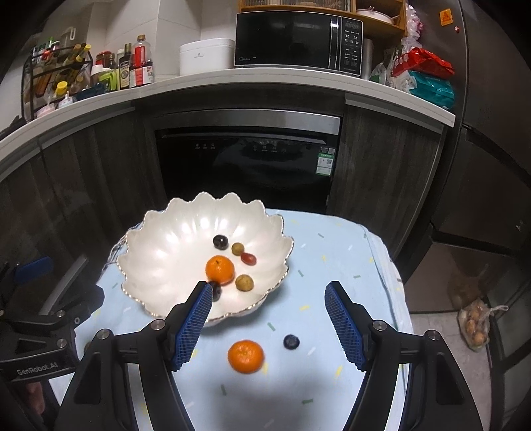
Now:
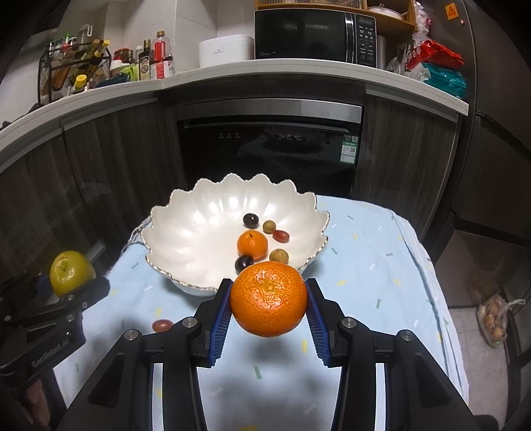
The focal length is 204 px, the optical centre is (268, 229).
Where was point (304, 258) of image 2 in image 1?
[268, 284]
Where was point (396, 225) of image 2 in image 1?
[368, 244]
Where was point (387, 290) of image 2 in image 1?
hidden
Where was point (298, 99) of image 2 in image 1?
[274, 110]
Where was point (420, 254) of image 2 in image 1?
[390, 275]
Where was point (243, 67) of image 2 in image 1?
[220, 77]
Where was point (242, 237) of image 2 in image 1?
[209, 263]
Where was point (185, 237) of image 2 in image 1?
[158, 259]
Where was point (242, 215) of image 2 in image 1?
[212, 236]
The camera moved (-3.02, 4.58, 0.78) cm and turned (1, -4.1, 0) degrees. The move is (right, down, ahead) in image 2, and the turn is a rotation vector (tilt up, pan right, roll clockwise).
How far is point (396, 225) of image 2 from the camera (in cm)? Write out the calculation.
Same point in image 1: (368, 244)
Lens distortion: too large to triangulate
Estimated depth ≈ 36.1 cm
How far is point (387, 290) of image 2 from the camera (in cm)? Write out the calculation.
Same point in image 1: hidden, so can't triangulate
Estimated depth ≈ 25.2 cm
